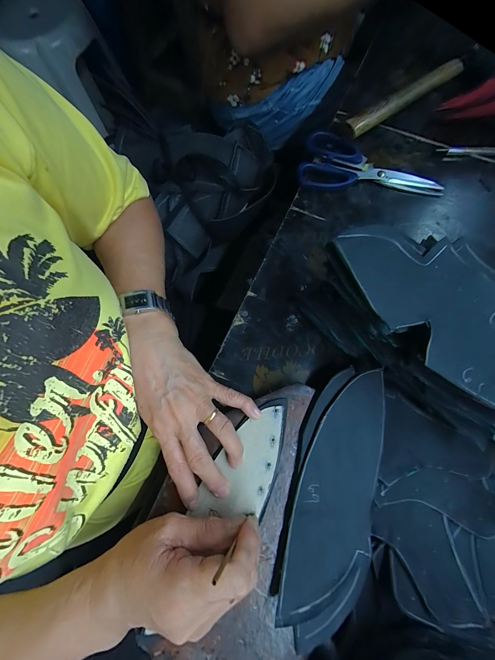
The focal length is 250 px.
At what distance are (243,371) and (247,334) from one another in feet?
0.14

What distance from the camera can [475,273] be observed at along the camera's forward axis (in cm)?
20.0

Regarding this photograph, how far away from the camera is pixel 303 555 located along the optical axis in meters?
0.22

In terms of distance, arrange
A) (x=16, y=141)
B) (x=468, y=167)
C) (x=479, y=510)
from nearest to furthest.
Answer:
(x=16, y=141) → (x=479, y=510) → (x=468, y=167)

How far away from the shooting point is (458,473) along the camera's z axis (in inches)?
8.98

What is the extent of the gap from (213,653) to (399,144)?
587mm

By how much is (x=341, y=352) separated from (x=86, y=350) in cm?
24.4

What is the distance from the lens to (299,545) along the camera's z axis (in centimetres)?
22.3

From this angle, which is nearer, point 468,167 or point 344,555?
point 344,555

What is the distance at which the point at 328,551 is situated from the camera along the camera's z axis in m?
0.22

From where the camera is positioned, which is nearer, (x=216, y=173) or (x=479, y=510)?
(x=479, y=510)

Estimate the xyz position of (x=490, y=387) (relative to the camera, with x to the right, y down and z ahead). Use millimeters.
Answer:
(166, 39, 172)

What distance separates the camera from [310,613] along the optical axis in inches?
8.15

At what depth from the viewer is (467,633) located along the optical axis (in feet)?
0.62

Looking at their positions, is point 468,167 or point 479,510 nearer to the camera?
point 479,510

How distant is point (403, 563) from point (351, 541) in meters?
0.05

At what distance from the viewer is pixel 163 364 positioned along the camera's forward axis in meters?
0.23

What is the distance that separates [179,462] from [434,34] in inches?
24.53

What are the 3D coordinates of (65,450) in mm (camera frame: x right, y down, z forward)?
(-130, 87, 180)

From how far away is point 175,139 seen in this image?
0.42 m

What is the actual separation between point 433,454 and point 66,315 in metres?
0.33

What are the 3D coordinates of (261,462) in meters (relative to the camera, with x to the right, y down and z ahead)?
(0.013, 0.129, 0.244)

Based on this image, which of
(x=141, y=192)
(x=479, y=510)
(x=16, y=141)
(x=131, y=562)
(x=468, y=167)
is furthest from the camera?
(x=468, y=167)
